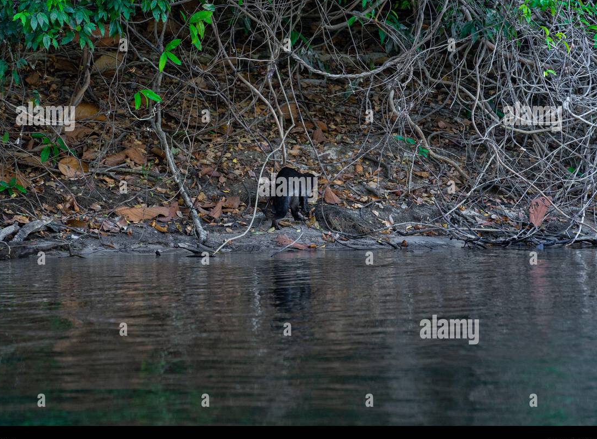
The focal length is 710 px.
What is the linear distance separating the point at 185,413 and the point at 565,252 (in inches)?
217

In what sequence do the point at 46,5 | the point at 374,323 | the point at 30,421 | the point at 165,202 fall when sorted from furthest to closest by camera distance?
the point at 165,202 → the point at 46,5 → the point at 374,323 → the point at 30,421

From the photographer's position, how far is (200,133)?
916 centimetres

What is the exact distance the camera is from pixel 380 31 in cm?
975

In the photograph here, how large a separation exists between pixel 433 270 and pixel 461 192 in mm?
3470

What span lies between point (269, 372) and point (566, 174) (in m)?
6.75

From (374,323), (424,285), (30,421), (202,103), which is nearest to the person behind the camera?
(30,421)

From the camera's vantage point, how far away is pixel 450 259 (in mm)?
6274

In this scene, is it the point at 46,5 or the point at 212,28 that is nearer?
the point at 46,5

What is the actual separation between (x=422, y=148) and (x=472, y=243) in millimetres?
2087

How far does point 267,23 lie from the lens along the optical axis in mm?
8716

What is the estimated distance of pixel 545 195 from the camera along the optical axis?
7.78 metres

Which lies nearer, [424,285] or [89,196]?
[424,285]

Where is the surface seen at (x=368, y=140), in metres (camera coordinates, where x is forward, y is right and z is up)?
(9.61, 0.95, 1.07)

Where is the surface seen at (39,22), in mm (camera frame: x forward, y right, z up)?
(6074, -2240, 1703)

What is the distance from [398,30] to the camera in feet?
29.7

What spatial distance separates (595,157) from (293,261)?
435cm

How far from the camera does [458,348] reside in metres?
2.99

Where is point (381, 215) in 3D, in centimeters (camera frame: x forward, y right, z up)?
(820, 96, 4)

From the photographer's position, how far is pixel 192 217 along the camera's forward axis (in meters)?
7.62

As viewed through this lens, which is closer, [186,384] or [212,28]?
[186,384]

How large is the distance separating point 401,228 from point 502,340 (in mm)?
4906
